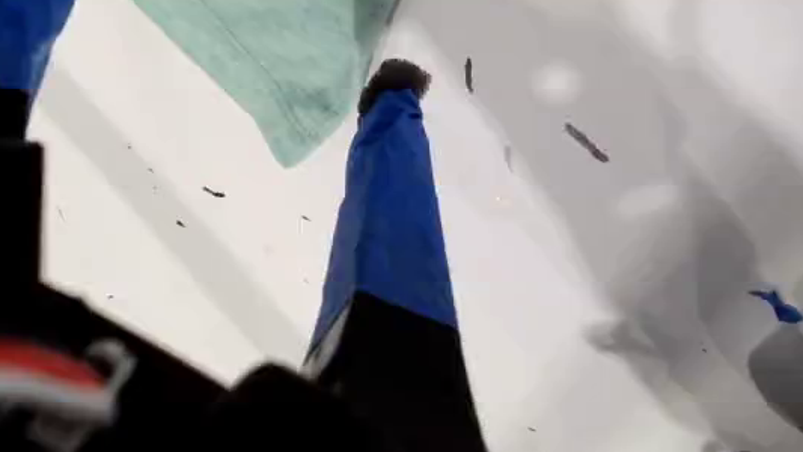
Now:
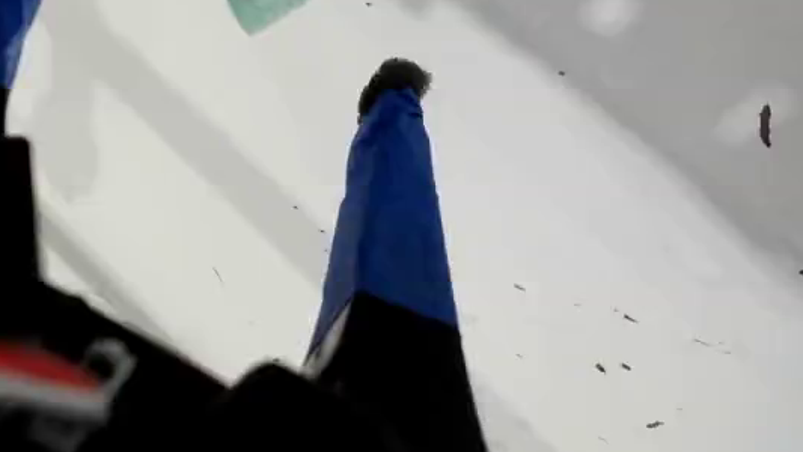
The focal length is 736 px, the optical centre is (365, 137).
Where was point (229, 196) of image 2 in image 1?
[82, 119]
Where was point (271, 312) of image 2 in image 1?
[119, 235]
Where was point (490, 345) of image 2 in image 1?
[304, 263]
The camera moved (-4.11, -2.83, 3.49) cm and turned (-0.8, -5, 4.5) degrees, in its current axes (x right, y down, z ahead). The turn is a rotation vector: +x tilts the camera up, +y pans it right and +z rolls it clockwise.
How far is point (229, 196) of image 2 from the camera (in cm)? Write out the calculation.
In image 1: (82, 119)
Lens distortion: small
With the camera's turn undone = (82, 119) rotated by (0.8, 5, -4.5) degrees = (152, 129)
Shift in x = 152 - 229 = -77 px
Pixels from centre = 152 - 365 = -213 px
Depth = (focal length · move right - pixels from centre · move ahead) / shift = (736 · (-4.11) - (-213) · 3.49) / (-77) = (-3024.96 - (-743.37)) / (-77) = -2281.59 / (-77) = 29.6 cm
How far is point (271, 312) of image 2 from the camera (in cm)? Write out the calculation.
In image 1: (119, 235)
Lens distortion: small
With the camera's turn undone = (119, 235) rotated by (0.8, 5, -4.5) degrees = (197, 238)
Shift in x = 197 - 271 = -74 px
Pixels from centre = 197 - 365 = -168 px
Depth = (focal length · move right - pixels from centre · move ahead) / shift = (736 · (-4.11) - (-168) · 3.49) / (-74) = (-3024.96 - (-586.32)) / (-74) = -2438.64 / (-74) = 33.0 cm
